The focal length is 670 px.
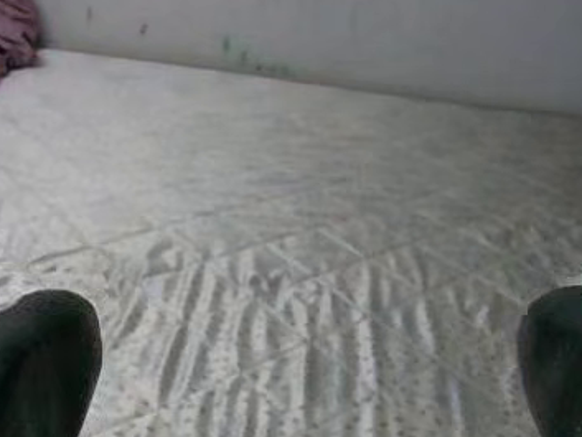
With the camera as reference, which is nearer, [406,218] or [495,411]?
[495,411]

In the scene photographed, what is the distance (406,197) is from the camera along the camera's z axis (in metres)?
1.059

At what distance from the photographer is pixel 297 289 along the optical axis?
31.30 inches

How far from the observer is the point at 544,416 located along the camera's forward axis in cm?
9.3

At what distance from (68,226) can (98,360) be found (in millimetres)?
789

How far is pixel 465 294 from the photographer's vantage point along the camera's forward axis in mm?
838

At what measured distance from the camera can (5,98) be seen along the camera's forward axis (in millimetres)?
1210

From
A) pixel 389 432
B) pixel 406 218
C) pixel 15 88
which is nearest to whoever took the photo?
pixel 389 432

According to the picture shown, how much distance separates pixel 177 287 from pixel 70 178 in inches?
12.07

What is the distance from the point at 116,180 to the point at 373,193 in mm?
388

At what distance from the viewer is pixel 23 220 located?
85.5cm

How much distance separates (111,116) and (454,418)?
2.690 ft

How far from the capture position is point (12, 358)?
0.073m

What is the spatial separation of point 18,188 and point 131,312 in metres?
0.324

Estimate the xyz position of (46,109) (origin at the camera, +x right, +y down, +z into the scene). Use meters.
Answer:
(-0.426, -0.188, 1.181)

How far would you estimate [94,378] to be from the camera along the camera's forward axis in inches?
4.06

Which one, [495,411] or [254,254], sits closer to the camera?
[495,411]

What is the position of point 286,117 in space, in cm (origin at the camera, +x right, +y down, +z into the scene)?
(-1.1, -18.7, 129.4)

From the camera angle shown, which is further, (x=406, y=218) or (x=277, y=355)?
(x=406, y=218)

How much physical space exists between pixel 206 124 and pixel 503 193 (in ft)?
1.716

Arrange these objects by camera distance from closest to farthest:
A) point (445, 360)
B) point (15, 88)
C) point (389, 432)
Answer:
point (389, 432)
point (445, 360)
point (15, 88)

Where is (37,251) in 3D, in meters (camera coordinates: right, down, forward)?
(-0.304, 0.040, 0.794)

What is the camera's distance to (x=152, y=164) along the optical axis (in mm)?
1045
